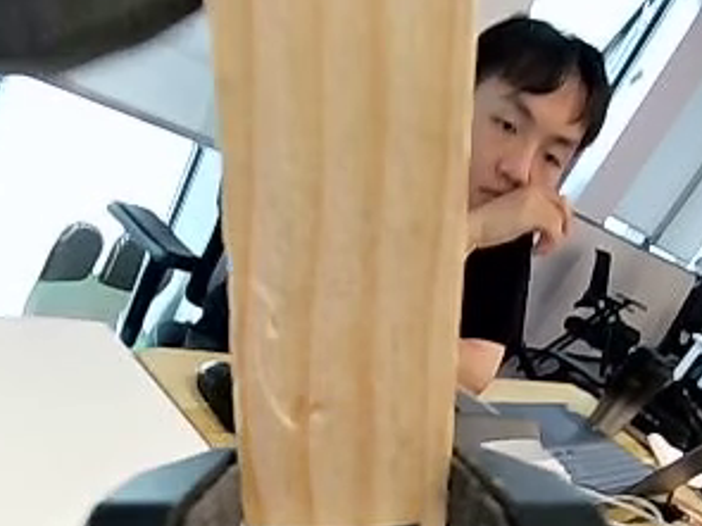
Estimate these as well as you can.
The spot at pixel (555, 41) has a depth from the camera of 932 millimetres.
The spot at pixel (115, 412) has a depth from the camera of 579 millimetres.
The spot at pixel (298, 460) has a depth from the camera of 96 millimetres.
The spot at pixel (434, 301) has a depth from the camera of 95 millimetres.
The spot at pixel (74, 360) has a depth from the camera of 627 millimetres.
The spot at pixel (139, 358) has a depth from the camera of 699 millimetres.
